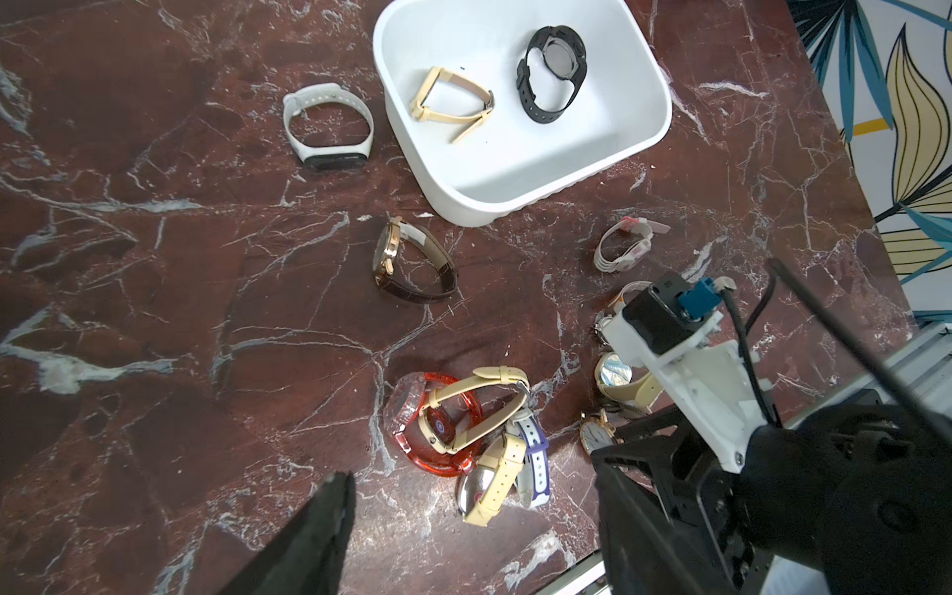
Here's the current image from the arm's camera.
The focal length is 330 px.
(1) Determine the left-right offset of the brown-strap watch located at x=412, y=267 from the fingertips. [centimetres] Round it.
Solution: About 5 centimetres left, I think.
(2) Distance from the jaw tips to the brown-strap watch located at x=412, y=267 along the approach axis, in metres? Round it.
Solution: Approximately 0.19 metres.
